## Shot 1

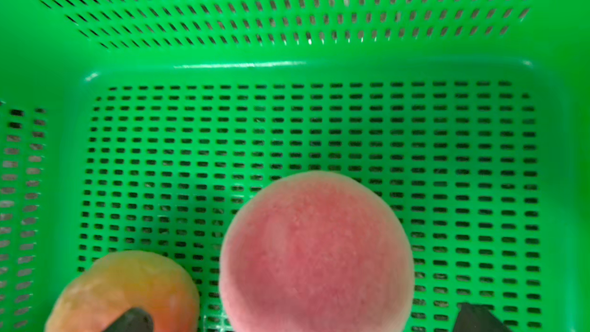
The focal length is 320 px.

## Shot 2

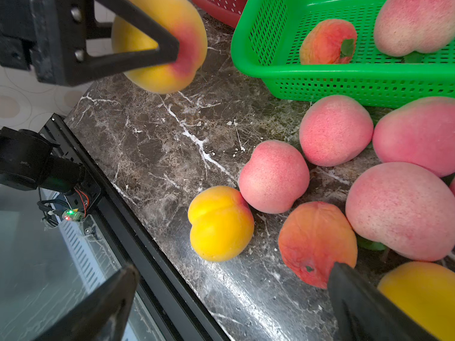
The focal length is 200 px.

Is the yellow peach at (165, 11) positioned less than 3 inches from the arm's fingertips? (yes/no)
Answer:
No.
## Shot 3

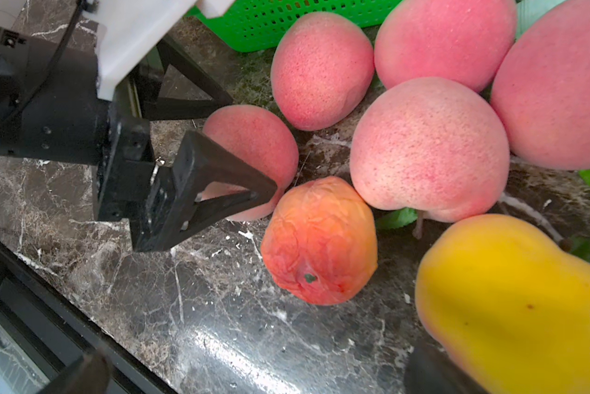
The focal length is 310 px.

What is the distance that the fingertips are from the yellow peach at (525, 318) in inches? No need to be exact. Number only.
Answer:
4
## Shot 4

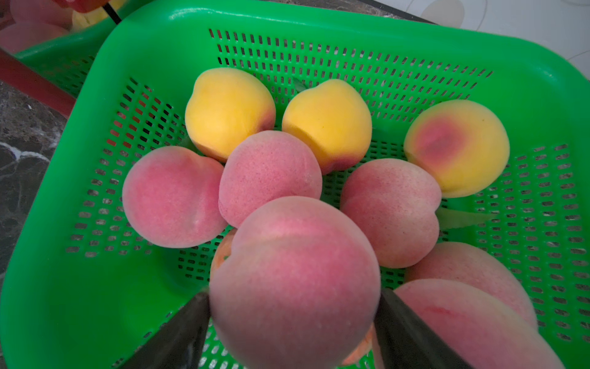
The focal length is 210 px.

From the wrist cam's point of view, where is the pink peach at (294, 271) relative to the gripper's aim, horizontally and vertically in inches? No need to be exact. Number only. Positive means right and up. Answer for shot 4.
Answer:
[0, 1]
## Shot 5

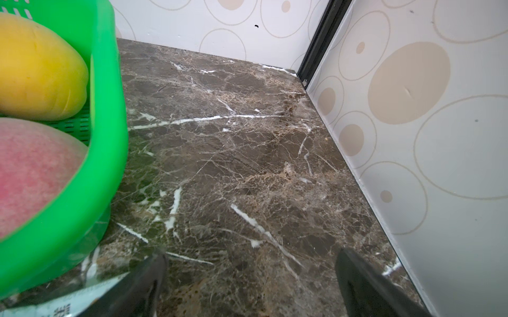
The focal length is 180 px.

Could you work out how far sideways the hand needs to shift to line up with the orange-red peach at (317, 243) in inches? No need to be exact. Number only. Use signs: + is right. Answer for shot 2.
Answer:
3
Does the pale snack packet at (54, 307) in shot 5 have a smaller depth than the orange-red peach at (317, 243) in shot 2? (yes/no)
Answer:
Yes.
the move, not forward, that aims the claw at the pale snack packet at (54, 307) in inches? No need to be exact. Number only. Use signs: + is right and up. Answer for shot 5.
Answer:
[-5, -1]
